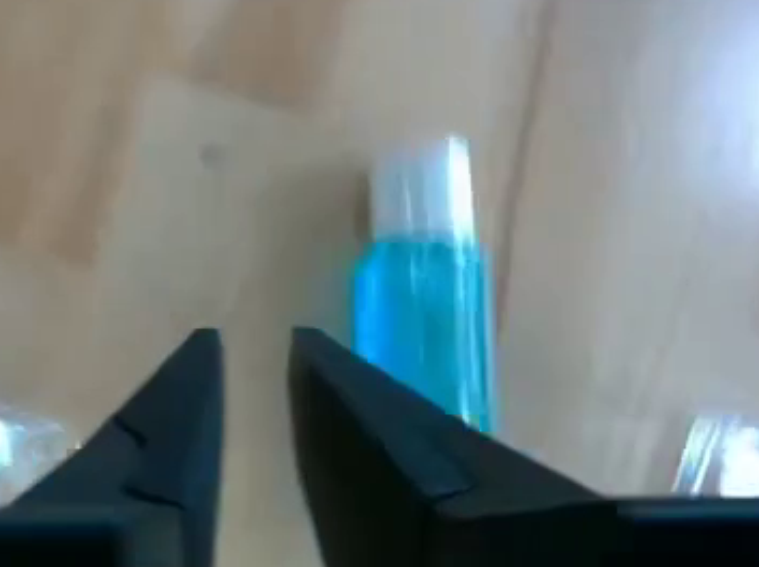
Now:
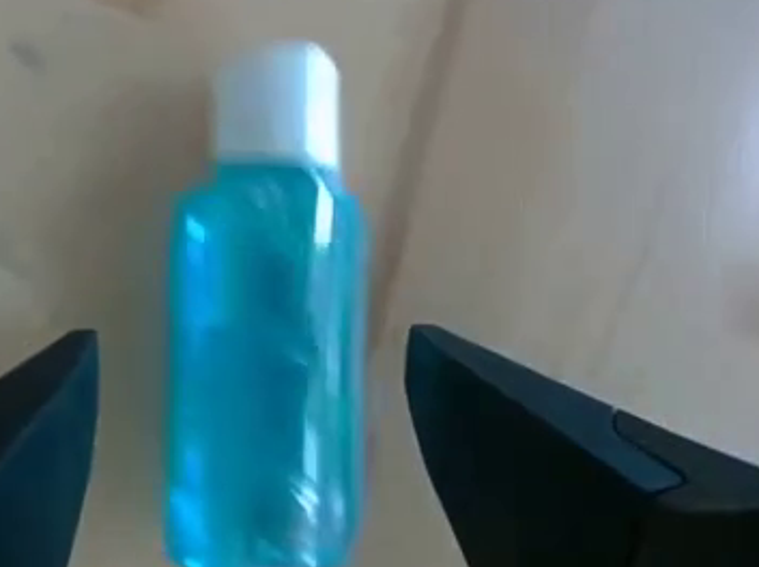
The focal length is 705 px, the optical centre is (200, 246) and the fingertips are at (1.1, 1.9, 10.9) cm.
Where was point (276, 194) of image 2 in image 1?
[428, 261]
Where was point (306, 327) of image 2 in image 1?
[455, 370]
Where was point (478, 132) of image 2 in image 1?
[560, 190]
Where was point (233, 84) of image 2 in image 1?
[392, 176]
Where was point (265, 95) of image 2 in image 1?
[426, 187]
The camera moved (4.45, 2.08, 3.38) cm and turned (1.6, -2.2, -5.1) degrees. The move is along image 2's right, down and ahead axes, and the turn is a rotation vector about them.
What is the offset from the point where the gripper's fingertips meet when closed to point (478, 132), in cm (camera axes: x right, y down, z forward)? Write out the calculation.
Match in image 1: (560, 190)
Lens distortion: small
Without the rotation = (560, 190) rotated by (-1.6, 2.2, 5.1) degrees = (597, 243)
Disparity in x = 597 - 478 = 119 px
Pixels from centre = 597 - 200 = 397 px
Depth = (focal length · move right - pixels from centre · move ahead) / disparity = (705 · 4.45 - 397 · 3.38) / 119 = (3137.25 - 1341.86) / 119 = 1795.39 / 119 = 15.1 cm
Right of the camera = (x - centre x) · depth / focal length = (478 - 200) · 15.1 / 705 = 6.0 cm
Down from the camera = (y - centre y) · depth / focal length = (132 - 246) · 15.1 / 705 = -2.4 cm
From the fingertips = (right, down, depth) - fingertips = (6.0, -2.4, 15.1) - (1.1, 1.9, 10.9) = (4.9, -4.3, 4.2) cm
If I closed now, would that point be between the fingertips? no
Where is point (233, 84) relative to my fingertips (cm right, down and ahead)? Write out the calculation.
Match in image 1: (392, 176)
Lens distortion: small
Without the rotation = (392, 176) rotated by (-1.6, 2.2, 5.1) degrees = (426, 214)
Disparity in x = 426 - 233 = 193 px
Pixels from centre = 426 - 200 = 226 px
Depth = (focal length · move right - pixels from centre · move ahead) / disparity = (705 · 4.45 - 226 · 3.38) / 193 = (3137.25 - 763.88) / 193 = 2373.37 / 193 = 12.3 cm
Right of the camera = (x - centre x) · depth / focal length = (233 - 200) · 12.3 / 705 = 0.6 cm
Down from the camera = (y - centre y) · depth / focal length = (84 - 246) · 12.3 / 705 = -2.8 cm
From the fingertips = (right, down, depth) - fingertips = (0.6, -2.8, 12.3) - (1.1, 1.9, 10.9) = (-0.5, -4.7, 1.4) cm
If I closed now, would that point be between the fingertips? no
